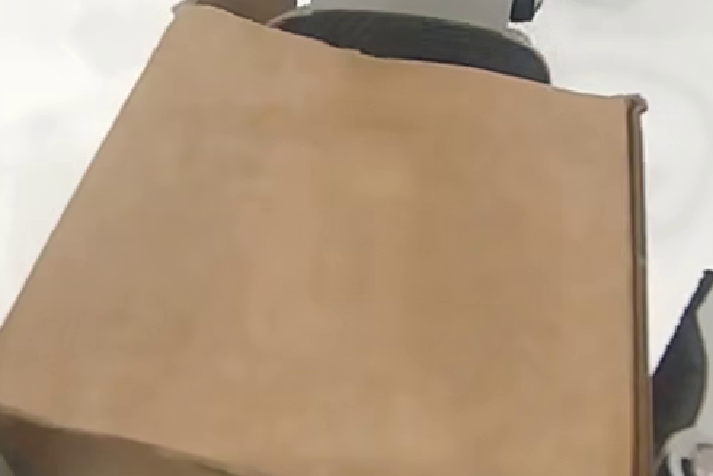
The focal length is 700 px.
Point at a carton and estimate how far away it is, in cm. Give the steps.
Pixel: (344, 278)
Edges: (43, 250), (647, 388)
Apparent size = √((647 − 43)² + (388 − 250)²) = 620 px
Actual size ≈ 8.3 cm
Distance from the camera = focal length × actual size ÷ apparent size = 700 × 8.3 ÷ 620 = 9.4 cm
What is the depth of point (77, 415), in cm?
8.3
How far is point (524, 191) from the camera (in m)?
0.10
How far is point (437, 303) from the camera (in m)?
0.09
